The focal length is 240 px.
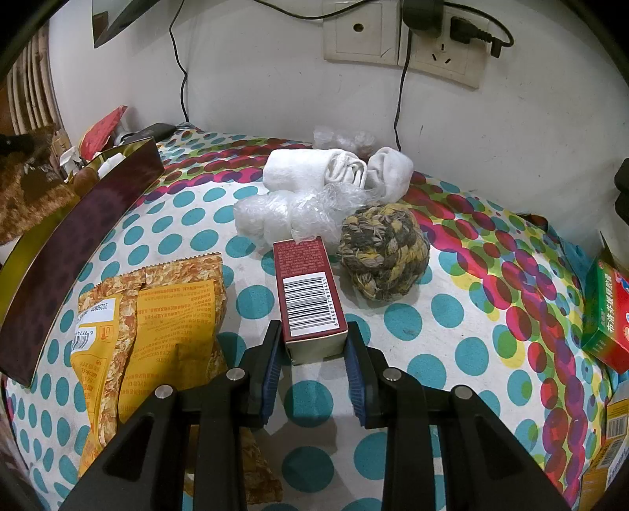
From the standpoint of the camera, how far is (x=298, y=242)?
0.135 m

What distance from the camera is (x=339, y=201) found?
0.143m

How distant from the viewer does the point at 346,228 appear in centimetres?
12.2

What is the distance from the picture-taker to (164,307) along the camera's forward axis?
10.5 centimetres

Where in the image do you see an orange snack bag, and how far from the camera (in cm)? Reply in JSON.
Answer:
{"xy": [157, 326], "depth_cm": 9.5}

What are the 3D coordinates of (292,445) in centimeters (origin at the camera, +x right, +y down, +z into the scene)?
(-1.0, 8.5, 9.2)

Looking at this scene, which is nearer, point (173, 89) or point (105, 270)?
point (105, 270)

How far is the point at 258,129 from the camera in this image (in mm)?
318

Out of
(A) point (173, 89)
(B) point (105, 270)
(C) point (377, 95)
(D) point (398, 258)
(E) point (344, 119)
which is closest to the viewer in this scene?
(D) point (398, 258)

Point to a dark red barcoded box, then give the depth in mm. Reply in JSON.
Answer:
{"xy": [309, 299], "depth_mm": 112}

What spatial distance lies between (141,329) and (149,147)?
0.863ft

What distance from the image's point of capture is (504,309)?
0.433 ft

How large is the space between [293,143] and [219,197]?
0.450 feet

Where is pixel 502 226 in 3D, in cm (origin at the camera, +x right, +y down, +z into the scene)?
(19.0, -4.1, 18.8)

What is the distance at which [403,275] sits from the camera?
118 mm

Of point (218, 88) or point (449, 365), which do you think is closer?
point (449, 365)

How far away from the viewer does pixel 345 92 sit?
0.223m

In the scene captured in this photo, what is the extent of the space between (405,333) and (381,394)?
6.2cm

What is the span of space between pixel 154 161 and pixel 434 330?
0.354m

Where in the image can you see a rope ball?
(383, 256)
